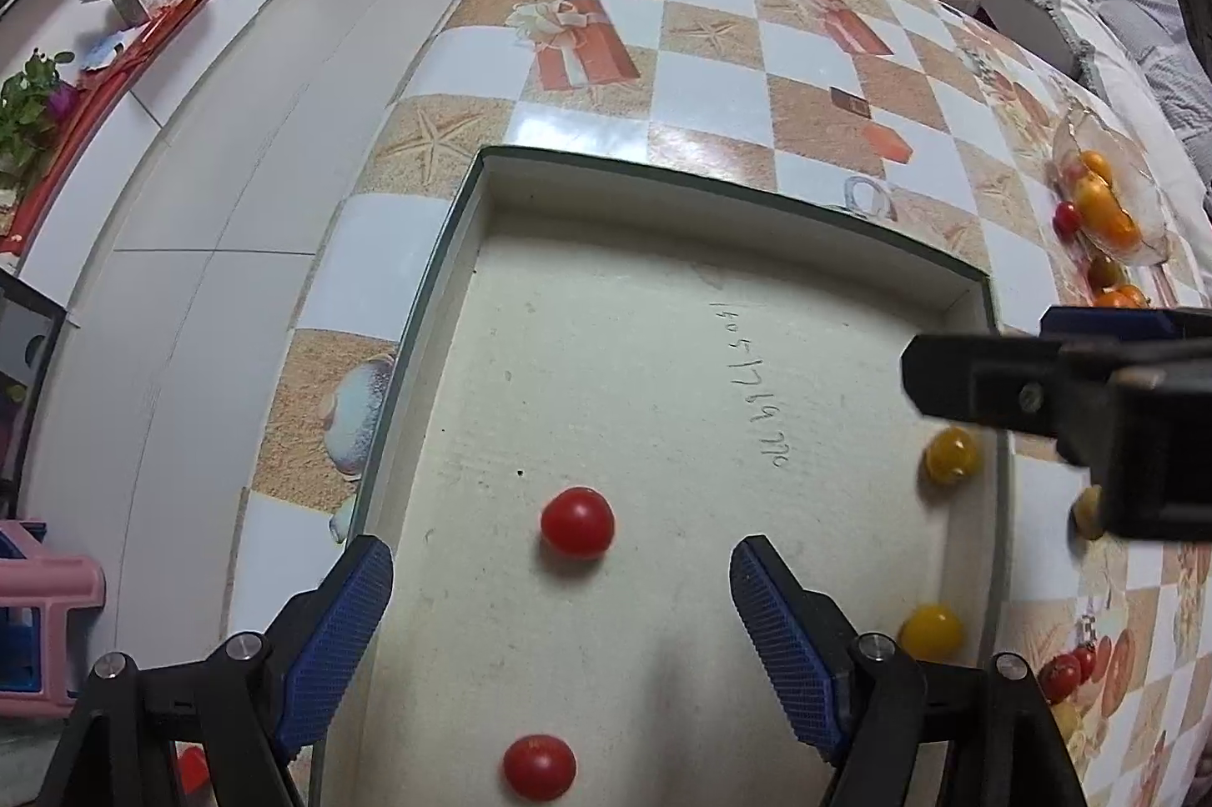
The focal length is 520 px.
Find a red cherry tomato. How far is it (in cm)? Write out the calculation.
Position in the image: (576, 520)
Edges: (554, 498), (606, 549)
Size in pixels = √((606 - 554)² + (549 - 498)²) = 73 px
Real size ≈ 2.2 cm
Depth = focal length · real size / size in pixels = 520 · 2.2 / 73 = 15.7 cm
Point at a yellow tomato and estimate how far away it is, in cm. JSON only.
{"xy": [932, 634], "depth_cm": 13.1}
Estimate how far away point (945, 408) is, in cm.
8.6
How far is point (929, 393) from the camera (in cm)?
9.0
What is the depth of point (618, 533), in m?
0.160
